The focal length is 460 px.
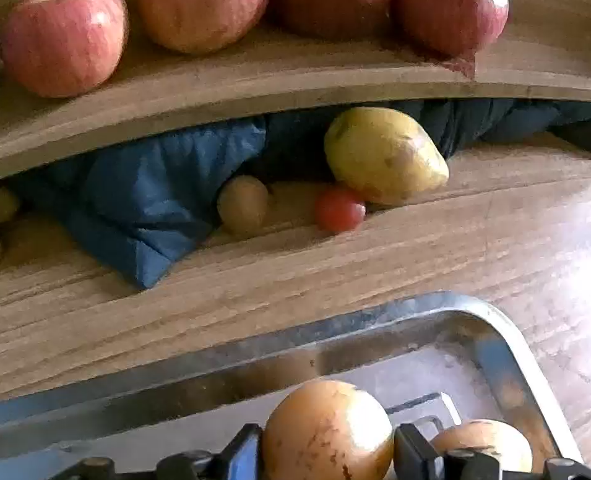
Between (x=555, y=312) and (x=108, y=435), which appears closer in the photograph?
(x=108, y=435)

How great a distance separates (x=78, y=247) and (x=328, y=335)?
0.142 meters

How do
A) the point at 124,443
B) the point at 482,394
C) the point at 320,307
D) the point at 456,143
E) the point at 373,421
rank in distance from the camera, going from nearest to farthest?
the point at 373,421
the point at 124,443
the point at 482,394
the point at 320,307
the point at 456,143

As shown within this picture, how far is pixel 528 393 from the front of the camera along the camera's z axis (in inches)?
6.67

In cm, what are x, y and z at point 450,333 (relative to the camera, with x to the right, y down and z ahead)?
(6.9, 4.1, 19.6)

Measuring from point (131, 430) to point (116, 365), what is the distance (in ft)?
0.105

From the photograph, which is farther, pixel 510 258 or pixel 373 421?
pixel 510 258

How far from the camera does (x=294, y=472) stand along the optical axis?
11.4cm

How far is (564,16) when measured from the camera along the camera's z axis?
34.0cm

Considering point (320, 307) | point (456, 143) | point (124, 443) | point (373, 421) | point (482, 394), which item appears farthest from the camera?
point (456, 143)

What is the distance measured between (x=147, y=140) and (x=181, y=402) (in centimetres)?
12.3

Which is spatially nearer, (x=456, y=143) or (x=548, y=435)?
(x=548, y=435)

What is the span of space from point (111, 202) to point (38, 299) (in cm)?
5.9

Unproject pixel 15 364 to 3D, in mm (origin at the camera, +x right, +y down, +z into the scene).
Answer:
(-127, 49, 176)

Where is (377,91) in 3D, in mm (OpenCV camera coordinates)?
(42, -80, 236)

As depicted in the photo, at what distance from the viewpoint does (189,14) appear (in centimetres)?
20.5

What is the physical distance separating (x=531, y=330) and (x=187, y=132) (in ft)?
0.628

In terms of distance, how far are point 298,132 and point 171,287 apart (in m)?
0.103

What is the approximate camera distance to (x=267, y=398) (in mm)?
171

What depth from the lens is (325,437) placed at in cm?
11.5

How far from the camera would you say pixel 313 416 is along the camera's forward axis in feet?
0.391

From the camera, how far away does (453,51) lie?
24.3cm

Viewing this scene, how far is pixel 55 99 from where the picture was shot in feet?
0.681
